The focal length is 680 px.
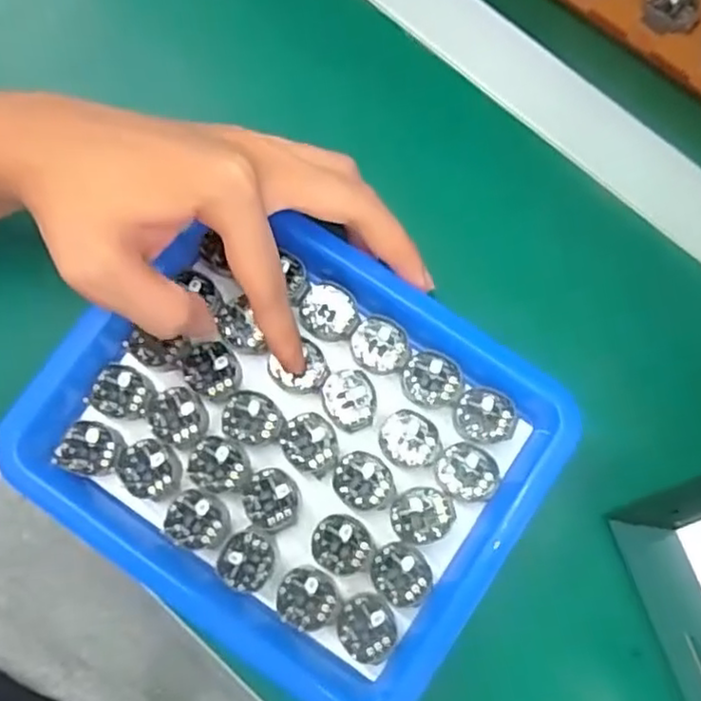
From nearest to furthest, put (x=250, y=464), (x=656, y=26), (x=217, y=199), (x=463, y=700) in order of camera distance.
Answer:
1. (x=217, y=199)
2. (x=250, y=464)
3. (x=656, y=26)
4. (x=463, y=700)

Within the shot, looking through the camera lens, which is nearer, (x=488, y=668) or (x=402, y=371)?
(x=402, y=371)

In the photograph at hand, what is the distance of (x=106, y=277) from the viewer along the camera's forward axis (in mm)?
251

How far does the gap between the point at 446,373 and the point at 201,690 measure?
0.809 ft

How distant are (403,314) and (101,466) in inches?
6.17

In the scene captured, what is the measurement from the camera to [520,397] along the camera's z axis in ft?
1.053

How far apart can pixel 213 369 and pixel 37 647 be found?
0.208 meters

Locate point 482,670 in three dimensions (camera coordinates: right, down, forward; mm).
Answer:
(77, 187, 397)

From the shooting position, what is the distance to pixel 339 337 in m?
0.326

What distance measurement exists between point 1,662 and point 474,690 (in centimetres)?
26.9

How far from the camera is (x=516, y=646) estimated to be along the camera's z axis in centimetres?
38.4

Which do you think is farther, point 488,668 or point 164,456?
point 488,668

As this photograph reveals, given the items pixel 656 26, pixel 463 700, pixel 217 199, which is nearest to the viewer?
pixel 217 199

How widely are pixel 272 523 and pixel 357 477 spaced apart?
4.4 cm

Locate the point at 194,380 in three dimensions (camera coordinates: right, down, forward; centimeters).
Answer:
(-7.3, 1.4, 32.3)

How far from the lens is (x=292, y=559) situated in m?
0.305

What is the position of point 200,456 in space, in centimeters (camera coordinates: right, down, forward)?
(-6.9, 4.9, 31.7)

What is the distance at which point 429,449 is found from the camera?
0.313 meters

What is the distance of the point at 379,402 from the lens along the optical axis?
319 mm

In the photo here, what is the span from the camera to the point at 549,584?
0.364 meters

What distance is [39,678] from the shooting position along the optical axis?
38.0 centimetres

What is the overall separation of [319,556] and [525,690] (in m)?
0.165
